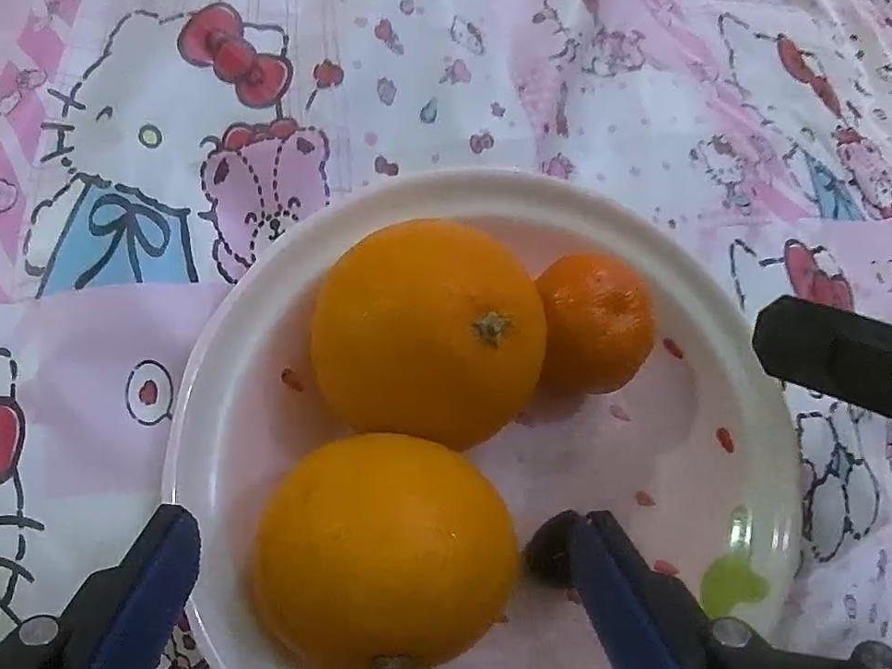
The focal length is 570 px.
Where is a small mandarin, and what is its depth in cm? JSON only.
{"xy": [597, 323], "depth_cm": 15.4}
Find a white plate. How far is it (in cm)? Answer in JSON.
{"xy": [761, 438], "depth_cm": 16.4}
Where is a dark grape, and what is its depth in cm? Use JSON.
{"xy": [551, 549], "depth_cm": 16.1}
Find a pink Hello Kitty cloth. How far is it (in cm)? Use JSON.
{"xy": [103, 235], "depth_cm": 15.9}
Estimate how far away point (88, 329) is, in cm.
15.2
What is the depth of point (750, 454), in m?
0.166
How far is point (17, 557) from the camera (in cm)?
12.6
